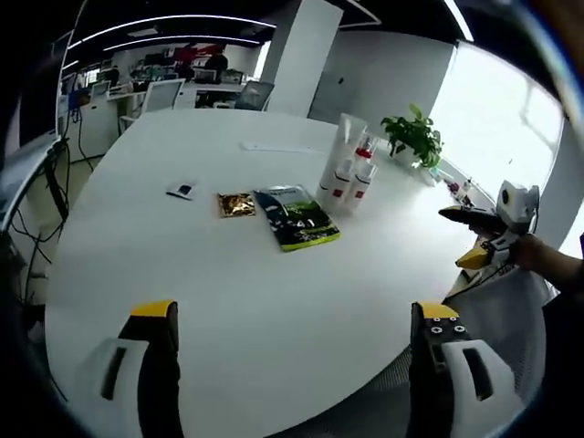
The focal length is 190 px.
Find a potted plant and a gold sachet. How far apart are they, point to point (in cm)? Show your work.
Potted plant: at (415, 137), depth ≈ 80.5 cm
Gold sachet: at (236, 204), depth ≈ 32.6 cm
Gap in the image plane ≈ 83.4 cm
Depth gap = 80.5 - 32.6 = 47.9 cm
Total distance = sqrt(gap in the image plane^2 + depth gap^2) = sqrt(83.4^2 + 47.9^2) = 96.2 cm
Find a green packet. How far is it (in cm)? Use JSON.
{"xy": [297, 217], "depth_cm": 33.9}
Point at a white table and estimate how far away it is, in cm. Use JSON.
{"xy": [228, 301], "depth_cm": 19.7}
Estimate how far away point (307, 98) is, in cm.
266.9
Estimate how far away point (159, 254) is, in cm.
20.9
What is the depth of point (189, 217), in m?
0.27
